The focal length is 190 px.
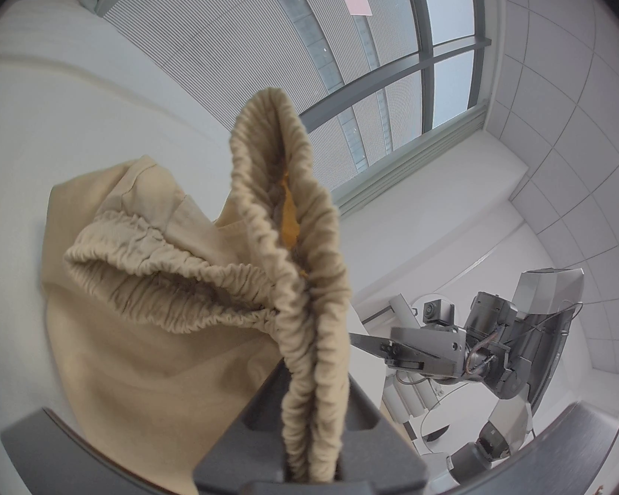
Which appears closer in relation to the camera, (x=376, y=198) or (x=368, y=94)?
(x=368, y=94)

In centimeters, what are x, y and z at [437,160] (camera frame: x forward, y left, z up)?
(191.3, -149.5, 102.8)

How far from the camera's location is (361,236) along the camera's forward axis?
2.049 m

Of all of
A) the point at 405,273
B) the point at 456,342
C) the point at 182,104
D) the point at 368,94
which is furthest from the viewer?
the point at 405,273

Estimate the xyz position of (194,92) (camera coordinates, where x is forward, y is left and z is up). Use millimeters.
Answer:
(789, 620, 853)

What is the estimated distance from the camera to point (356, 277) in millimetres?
1962

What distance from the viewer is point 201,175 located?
387mm

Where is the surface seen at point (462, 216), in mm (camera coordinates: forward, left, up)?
(1712, -1602, 347)

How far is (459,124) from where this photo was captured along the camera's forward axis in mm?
1583

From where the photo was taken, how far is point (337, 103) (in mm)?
1157

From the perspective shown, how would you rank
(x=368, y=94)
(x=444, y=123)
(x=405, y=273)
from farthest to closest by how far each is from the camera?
(x=405, y=273) > (x=444, y=123) > (x=368, y=94)

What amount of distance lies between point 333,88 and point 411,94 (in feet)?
2.516

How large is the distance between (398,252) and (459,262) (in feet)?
3.689

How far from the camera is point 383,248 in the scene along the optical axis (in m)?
1.942

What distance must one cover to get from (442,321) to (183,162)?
52.3 centimetres

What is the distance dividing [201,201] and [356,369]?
60.7 cm

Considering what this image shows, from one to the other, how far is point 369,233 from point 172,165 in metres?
1.941

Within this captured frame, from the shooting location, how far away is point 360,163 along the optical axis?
5.744 feet

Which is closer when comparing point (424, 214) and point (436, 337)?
point (436, 337)

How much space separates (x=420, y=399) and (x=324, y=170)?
2.746 metres

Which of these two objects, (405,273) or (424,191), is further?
(405,273)

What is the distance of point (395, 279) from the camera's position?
2.264 meters

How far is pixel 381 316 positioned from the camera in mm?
2283
